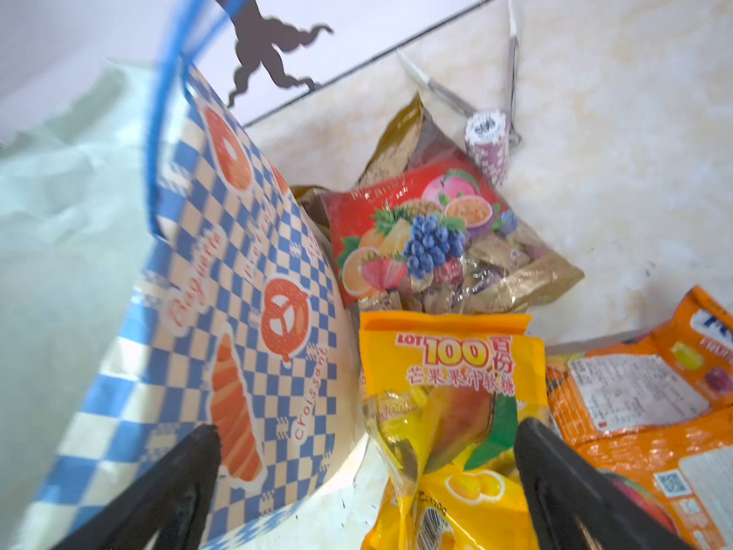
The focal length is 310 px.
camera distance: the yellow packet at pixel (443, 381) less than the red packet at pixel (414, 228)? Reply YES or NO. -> YES
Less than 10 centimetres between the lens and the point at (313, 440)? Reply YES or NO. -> NO
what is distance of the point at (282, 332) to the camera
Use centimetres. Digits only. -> 20.1
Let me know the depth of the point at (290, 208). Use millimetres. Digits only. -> 234
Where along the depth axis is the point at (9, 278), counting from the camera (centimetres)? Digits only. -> 24.6
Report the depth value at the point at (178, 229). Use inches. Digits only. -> 4.9
